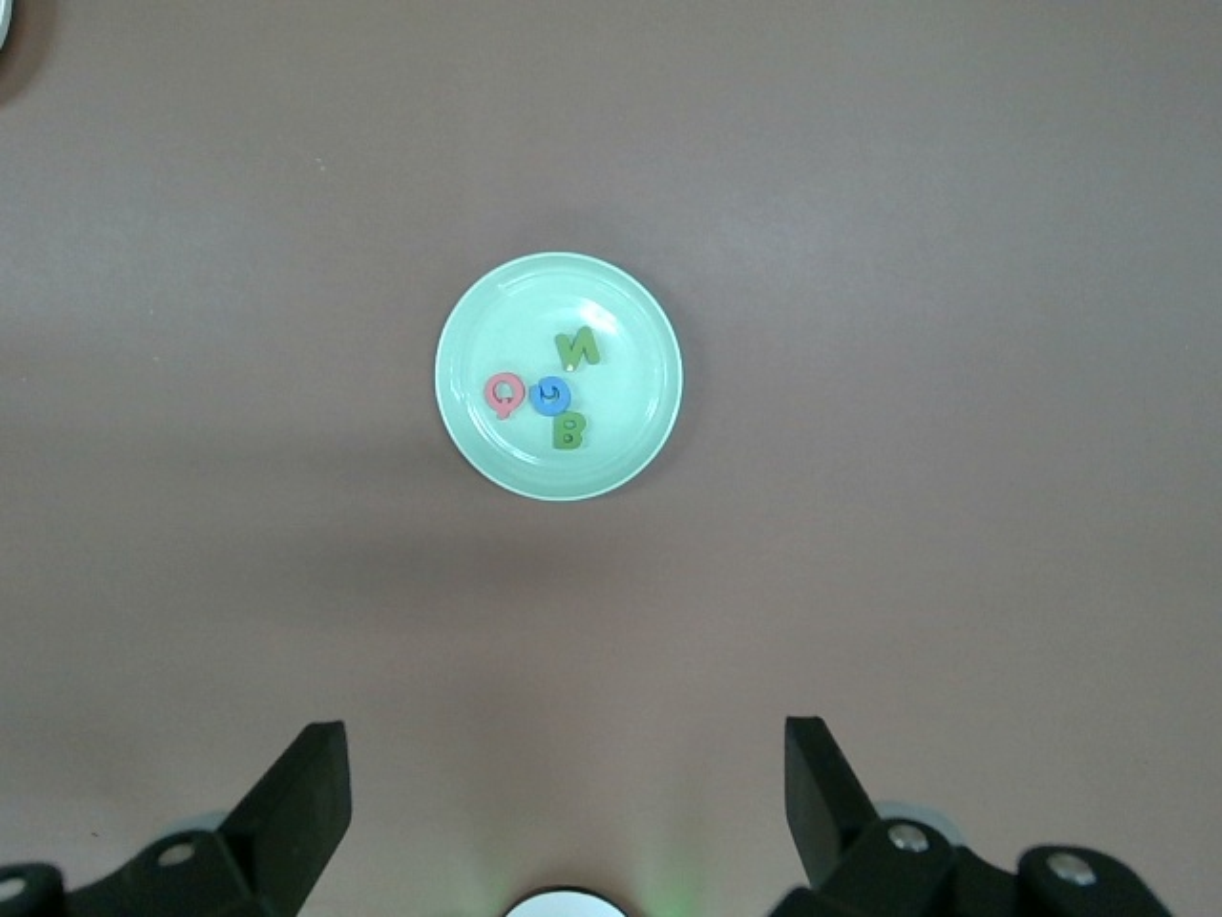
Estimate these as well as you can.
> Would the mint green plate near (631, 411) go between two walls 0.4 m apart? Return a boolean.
true
